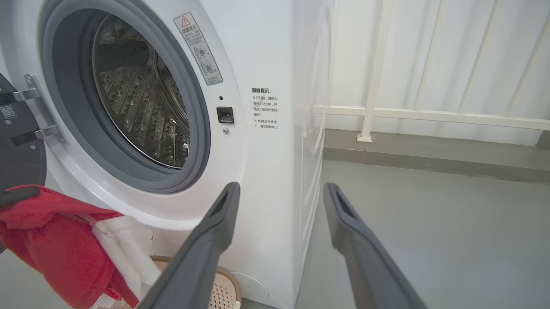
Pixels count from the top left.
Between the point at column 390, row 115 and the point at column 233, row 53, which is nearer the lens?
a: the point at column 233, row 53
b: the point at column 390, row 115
a
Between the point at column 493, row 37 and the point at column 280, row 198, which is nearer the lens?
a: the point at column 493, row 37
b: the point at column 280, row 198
b
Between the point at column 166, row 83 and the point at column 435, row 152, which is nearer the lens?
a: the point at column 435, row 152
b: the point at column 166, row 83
b
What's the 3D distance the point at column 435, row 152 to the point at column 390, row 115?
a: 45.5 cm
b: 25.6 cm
b
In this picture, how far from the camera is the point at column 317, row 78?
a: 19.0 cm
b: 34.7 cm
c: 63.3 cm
b
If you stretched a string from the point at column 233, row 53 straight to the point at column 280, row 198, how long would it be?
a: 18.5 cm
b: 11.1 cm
a
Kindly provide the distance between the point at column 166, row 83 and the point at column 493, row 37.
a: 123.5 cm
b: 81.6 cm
a
